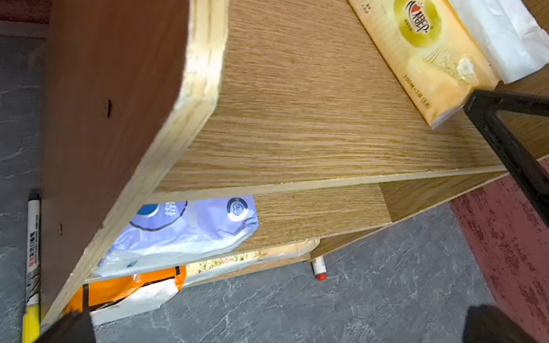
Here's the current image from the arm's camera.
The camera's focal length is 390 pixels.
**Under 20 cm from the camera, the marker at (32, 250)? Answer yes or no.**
no

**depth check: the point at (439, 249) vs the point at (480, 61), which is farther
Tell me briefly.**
I think the point at (439, 249).

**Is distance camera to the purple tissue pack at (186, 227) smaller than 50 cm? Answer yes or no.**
yes

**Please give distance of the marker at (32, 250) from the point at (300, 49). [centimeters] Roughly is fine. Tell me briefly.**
The distance is about 33 cm.

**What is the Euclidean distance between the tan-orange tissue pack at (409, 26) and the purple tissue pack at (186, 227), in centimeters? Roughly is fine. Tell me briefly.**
I'd say 19 cm.

